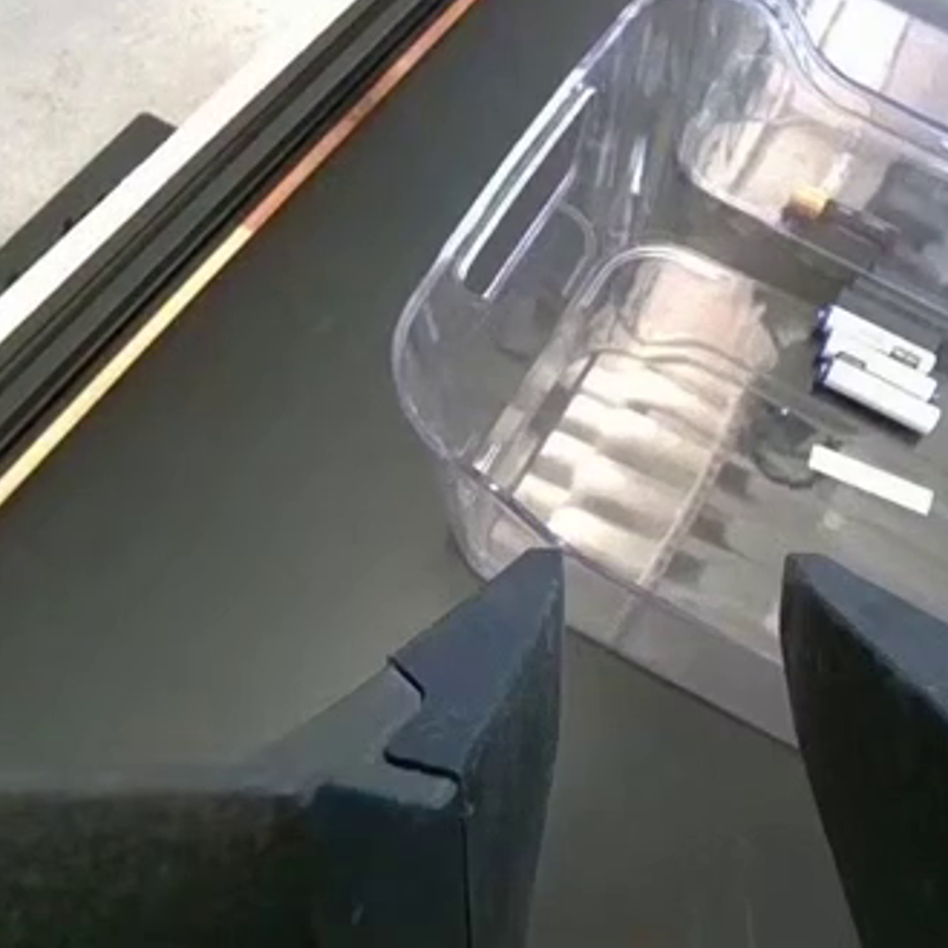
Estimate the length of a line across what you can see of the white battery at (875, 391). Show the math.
Physical size: about 4.3 cm
Edge pixels: (823, 366), (937, 421)
Size in the image = sqrt((937 - 823)^2 + (421 - 366)^2) = 127 px
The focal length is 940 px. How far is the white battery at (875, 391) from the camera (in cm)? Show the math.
Depth = focal length * physical size / size in the image = 940 * 4.3 / 127 = 31.8 cm
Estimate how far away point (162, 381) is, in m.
0.295
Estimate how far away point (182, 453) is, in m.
0.287
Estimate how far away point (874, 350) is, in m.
0.325
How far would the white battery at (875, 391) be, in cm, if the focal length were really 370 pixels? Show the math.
Depth = focal length * physical size / size in the image = 370 * 4.3 / 127 = 12.5 cm
